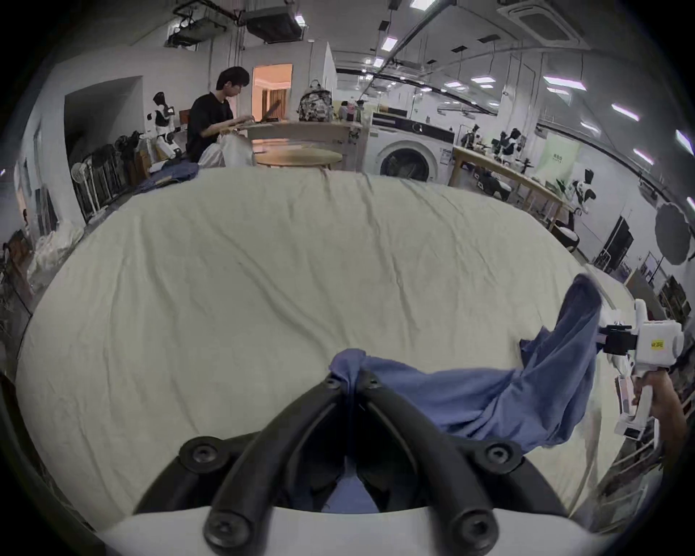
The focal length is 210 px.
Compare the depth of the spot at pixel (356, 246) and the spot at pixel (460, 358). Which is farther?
spot at pixel (356, 246)
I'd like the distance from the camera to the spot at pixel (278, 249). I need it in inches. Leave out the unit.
13.4
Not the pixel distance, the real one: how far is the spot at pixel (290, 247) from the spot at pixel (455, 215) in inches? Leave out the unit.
19.5
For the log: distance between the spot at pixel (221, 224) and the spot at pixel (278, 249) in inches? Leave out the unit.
6.5
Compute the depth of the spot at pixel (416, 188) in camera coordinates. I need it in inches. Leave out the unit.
27.0
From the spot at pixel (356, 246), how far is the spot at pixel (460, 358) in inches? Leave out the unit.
10.0
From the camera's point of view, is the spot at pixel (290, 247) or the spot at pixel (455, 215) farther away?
spot at pixel (455, 215)
